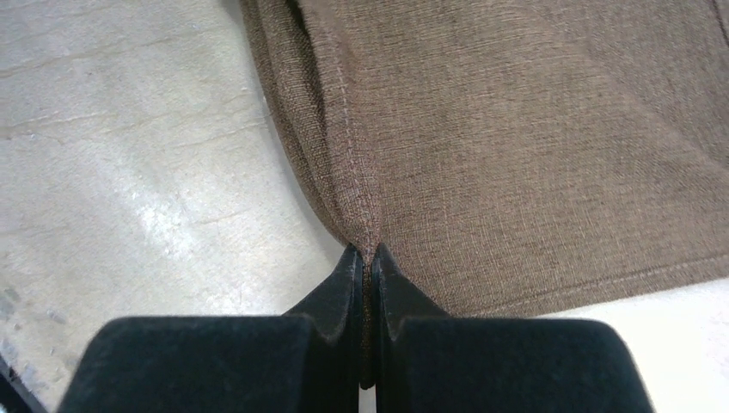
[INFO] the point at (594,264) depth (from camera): 0.163 m
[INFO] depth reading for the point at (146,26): 0.150 m
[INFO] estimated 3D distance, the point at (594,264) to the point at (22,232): 0.236 m
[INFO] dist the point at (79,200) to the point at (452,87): 0.159 m
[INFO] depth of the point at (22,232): 0.144 m
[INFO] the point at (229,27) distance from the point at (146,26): 0.033 m
